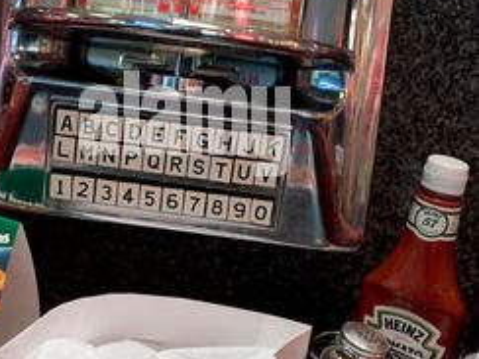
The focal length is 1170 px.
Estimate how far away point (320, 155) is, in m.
0.83
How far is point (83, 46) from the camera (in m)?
0.86
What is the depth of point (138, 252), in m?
1.04
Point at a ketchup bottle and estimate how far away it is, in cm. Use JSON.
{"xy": [423, 271], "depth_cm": 88.9}
